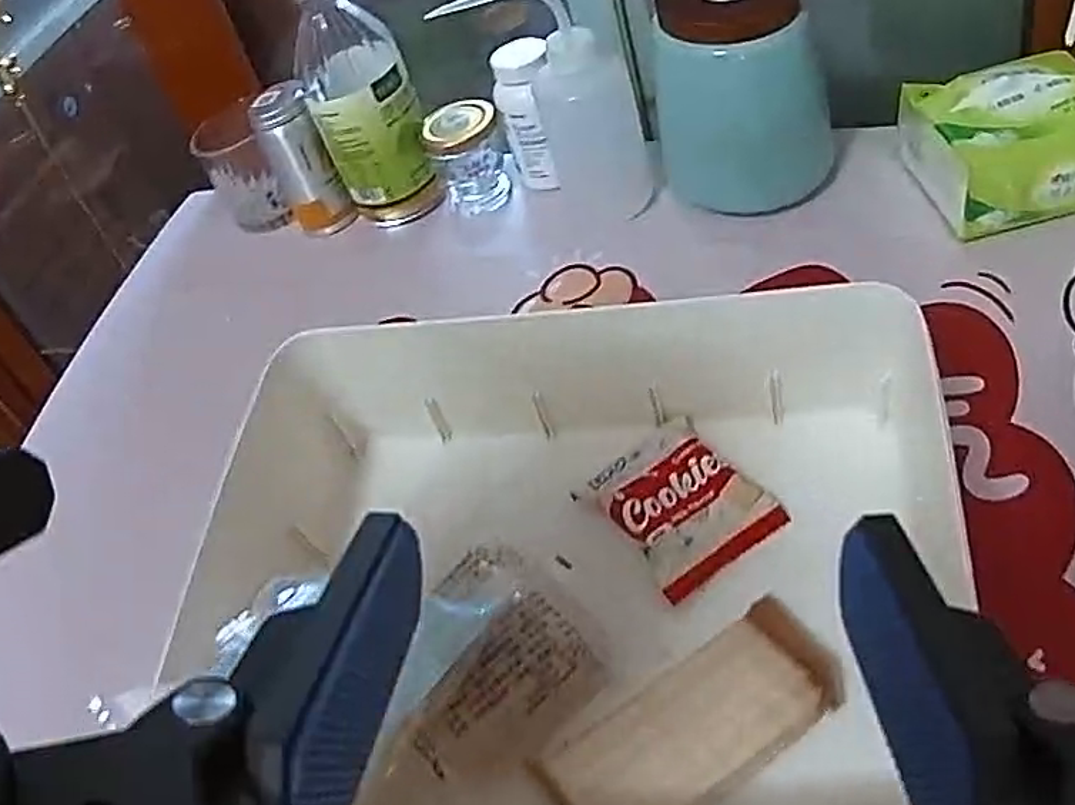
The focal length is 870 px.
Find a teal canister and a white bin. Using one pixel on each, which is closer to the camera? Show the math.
Teal canister: pixel (740, 77), depth ≈ 48.3 cm
White bin: pixel (820, 392), depth ≈ 42.1 cm
Depths: 42.1 < 48.3
Answer: white bin
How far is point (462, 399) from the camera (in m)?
0.45
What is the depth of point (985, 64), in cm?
59.1
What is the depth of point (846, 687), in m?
0.33
